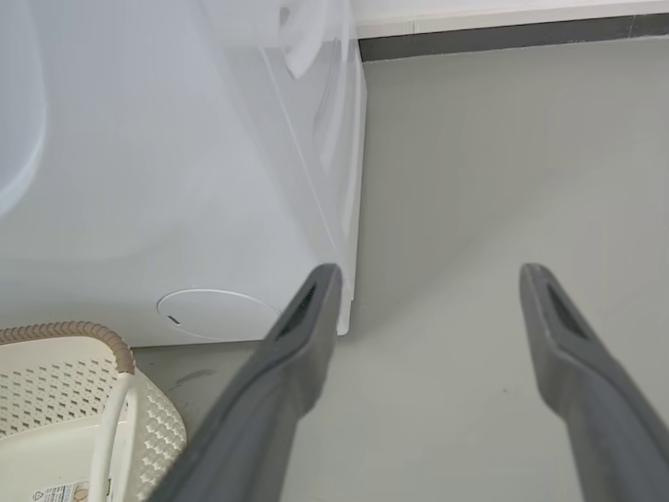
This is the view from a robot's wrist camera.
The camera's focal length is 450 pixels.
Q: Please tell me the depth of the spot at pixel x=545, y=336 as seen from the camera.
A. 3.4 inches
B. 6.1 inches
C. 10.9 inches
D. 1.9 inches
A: A
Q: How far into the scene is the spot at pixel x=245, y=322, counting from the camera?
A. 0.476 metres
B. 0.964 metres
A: A
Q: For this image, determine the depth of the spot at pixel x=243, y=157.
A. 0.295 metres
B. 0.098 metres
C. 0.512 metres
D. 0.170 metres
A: A
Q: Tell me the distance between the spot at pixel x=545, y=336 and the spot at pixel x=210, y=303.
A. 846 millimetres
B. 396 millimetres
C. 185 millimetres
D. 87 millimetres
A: B
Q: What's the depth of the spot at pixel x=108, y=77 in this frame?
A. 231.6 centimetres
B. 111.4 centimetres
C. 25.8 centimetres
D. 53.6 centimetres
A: C
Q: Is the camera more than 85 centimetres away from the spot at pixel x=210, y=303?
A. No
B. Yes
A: A
